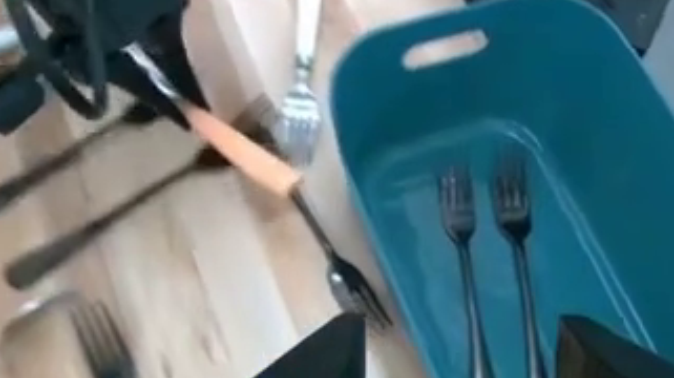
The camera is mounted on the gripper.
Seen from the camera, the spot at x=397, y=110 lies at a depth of 46.2 centimetres.
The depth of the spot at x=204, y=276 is 45.3 centimetres.
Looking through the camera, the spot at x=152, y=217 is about 47.1 centimetres away.
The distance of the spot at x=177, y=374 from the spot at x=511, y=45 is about 29.9 centimetres.
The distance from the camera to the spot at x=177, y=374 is 42.4 centimetres.
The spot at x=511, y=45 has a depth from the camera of 44.7 centimetres.
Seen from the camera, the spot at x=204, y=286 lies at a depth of 45.0 centimetres.
